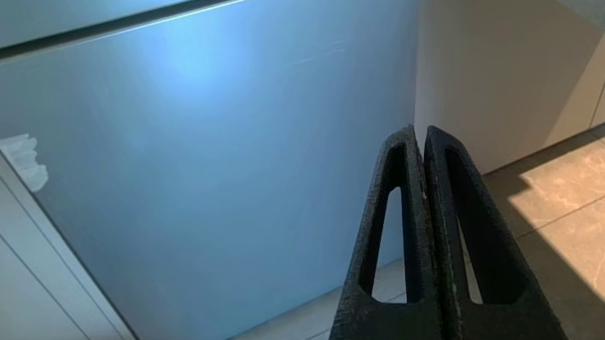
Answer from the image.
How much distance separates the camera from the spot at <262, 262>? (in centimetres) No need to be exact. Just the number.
110
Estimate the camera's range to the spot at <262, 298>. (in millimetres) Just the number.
1181
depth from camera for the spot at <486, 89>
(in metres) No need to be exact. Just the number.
1.14
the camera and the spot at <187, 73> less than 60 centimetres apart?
No.
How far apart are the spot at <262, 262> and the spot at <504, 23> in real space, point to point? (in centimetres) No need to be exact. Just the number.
69
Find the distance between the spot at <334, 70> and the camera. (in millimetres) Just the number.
853
